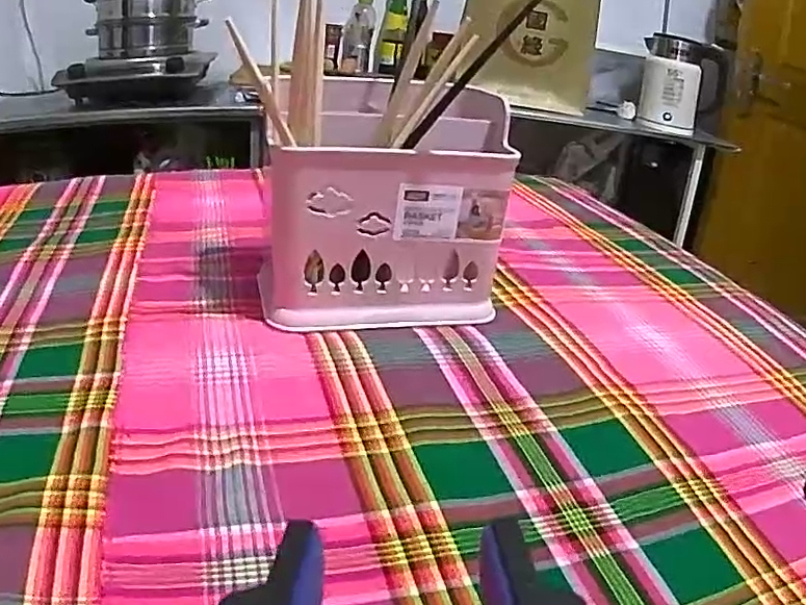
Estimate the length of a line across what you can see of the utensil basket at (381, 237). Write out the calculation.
Physical span ≈ 13.9 cm
Opposite edges: (270, 200), (504, 219)
Span in the image = √((504 - 270)² + (219 - 200)²) = 235 px
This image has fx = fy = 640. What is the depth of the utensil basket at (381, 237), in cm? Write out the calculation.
Depth = focal length · physical span / span in the image = 640 · 13.9 / 235 = 37.9 cm
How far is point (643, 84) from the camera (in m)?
1.347
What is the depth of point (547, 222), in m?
0.619
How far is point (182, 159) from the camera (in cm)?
127.9
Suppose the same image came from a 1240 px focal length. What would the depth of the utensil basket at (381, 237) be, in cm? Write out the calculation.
Depth = focal length · physical span / span in the image = 1240 · 13.9 / 235 = 73.3 cm
